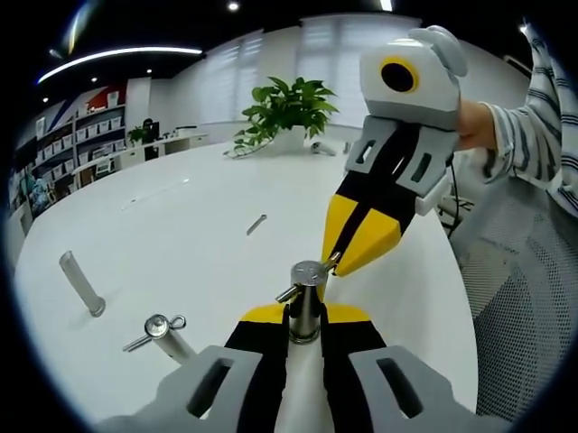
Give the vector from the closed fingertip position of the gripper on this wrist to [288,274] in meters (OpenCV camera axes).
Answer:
(-0.017, -0.006, 0.066)

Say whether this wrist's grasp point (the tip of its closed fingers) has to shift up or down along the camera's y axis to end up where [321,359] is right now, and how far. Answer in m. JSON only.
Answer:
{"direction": "down", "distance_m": 0.038}

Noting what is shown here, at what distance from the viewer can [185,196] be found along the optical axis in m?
0.331

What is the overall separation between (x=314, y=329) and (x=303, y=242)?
0.407ft

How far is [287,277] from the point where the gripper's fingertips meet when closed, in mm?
65

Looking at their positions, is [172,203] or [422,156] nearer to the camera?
[422,156]

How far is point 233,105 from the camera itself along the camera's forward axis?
275.2cm

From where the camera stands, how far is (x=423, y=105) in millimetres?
92

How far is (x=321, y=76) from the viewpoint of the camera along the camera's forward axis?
6.576 ft

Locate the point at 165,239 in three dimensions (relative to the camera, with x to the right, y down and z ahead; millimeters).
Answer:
(-179, 24, 204)

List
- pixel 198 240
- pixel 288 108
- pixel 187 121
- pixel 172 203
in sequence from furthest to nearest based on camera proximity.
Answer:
pixel 187 121 → pixel 288 108 → pixel 172 203 → pixel 198 240

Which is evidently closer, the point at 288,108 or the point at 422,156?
the point at 422,156

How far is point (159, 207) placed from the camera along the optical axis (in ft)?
0.925

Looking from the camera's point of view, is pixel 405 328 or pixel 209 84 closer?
pixel 405 328

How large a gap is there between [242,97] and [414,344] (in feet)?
11.473

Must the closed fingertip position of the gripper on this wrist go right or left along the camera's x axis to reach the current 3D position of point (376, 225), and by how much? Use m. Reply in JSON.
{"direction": "right", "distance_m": 0.039}

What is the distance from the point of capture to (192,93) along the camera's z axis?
301.9 centimetres

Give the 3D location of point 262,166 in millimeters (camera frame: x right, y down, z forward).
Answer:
(-121, -166, 557)

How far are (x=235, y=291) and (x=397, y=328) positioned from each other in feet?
0.476

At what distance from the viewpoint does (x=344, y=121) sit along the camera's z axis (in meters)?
2.155

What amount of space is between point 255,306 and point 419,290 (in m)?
0.164

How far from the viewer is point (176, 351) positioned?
0.061 metres

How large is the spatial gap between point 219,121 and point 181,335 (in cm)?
376.6

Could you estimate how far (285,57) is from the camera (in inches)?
80.69

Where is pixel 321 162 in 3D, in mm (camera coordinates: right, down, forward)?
(68, -211, 670)

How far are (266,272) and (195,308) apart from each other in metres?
0.078

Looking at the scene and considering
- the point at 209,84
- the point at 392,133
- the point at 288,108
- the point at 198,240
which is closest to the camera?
the point at 392,133
